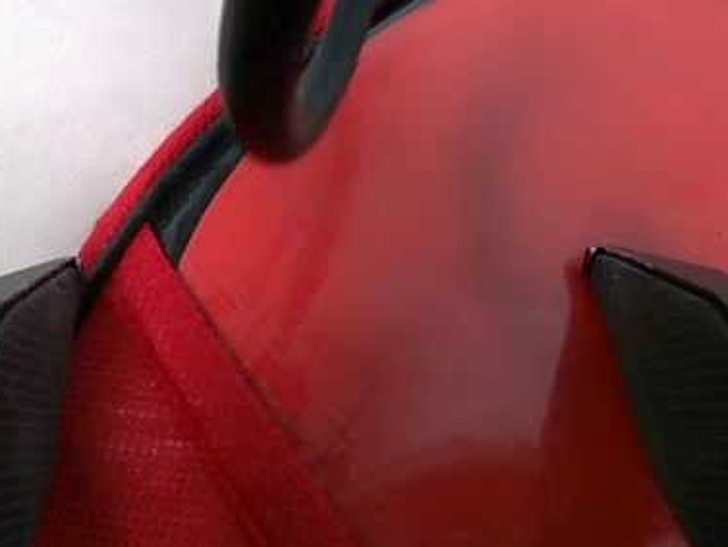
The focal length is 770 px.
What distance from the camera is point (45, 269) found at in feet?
0.267

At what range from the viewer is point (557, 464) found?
9.8 centimetres

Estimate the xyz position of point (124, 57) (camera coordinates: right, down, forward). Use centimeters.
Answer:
(-4.3, -3.9, 13.2)

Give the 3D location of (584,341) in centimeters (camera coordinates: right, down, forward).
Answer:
(2.8, 0.9, 10.4)

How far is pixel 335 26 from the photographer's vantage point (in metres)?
0.105

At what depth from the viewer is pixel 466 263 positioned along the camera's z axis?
0.344 ft

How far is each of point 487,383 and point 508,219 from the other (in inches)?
0.89

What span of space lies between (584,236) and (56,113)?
87 mm

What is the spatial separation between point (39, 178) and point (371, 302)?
6.1cm

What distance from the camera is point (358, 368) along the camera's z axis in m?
0.097

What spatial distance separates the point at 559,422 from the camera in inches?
3.94

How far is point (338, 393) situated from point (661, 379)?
0.118 feet

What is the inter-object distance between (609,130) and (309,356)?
55 millimetres

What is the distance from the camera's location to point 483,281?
0.343ft

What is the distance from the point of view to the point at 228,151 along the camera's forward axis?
106 millimetres

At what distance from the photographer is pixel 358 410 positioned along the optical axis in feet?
0.313

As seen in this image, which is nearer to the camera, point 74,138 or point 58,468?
point 58,468

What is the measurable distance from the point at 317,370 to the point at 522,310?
2.9 cm

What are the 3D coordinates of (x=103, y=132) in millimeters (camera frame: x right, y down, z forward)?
(-44, -24, 125)
